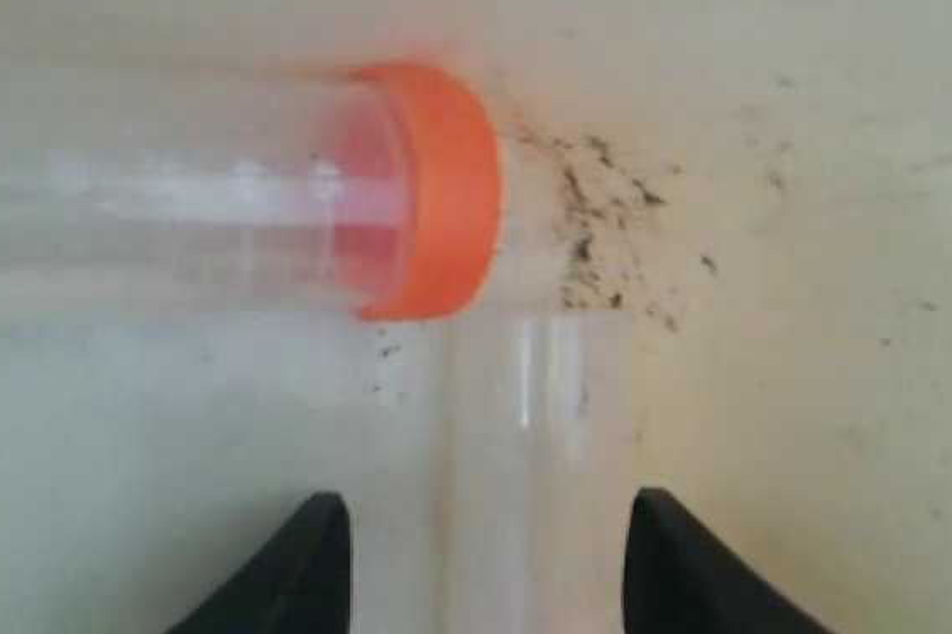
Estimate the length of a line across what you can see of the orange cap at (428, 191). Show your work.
True size ≈ 3.4 cm
Edges: (426, 66), (430, 316)
Size in the image = sqrt((430 - 426)^2 + (316 - 66)^2) = 250 px
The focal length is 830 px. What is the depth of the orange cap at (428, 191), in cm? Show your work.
Depth = focal length * true size / size in the image = 830 * 3.4 / 250 = 11.3 cm
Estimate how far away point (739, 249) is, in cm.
12.0
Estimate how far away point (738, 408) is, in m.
0.13
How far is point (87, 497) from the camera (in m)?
0.11
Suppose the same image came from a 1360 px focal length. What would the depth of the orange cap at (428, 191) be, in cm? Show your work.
Depth = focal length * true size / size in the image = 1360 * 3.4 / 250 = 18.5 cm
